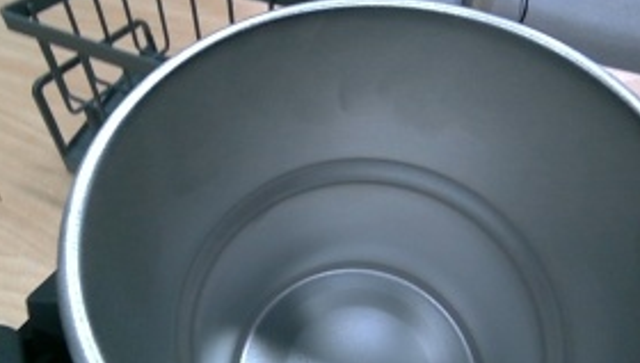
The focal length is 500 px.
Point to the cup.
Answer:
[396,256]

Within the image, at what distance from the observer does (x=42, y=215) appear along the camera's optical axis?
282mm

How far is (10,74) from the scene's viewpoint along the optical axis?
0.385 m

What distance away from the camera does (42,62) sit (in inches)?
15.67

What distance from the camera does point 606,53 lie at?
5.862ft

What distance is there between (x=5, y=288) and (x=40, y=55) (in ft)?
0.765

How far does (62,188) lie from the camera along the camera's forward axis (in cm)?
29.7

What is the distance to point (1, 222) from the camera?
278mm

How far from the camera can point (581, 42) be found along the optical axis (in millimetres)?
1847

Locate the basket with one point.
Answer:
(113,28)

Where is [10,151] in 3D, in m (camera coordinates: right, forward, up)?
(-0.200, 0.321, 0.019)

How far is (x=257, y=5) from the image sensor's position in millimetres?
478

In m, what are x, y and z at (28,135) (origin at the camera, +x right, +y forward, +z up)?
(-0.196, 0.333, 0.031)
